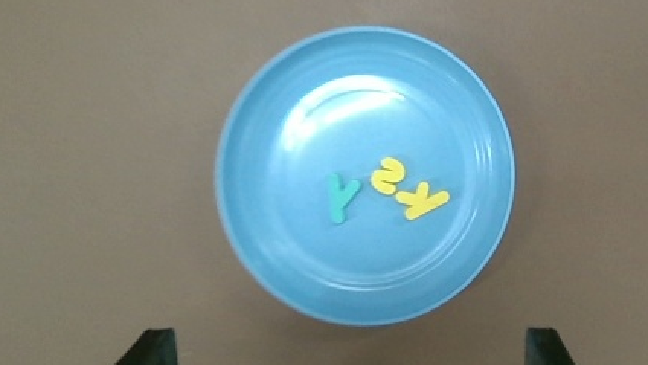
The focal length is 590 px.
**Question:** Determine if the end effector, advanced 15 cm along its pointing direction, would still be short of the blue plate @ (280, 202). Answer yes or no.
**Answer:** yes

**Question:** What's the sideways correction so the jaws line up with the blue plate @ (280, 202)? I need it in centimetres. Count left as positive.
**Answer:** 6.5

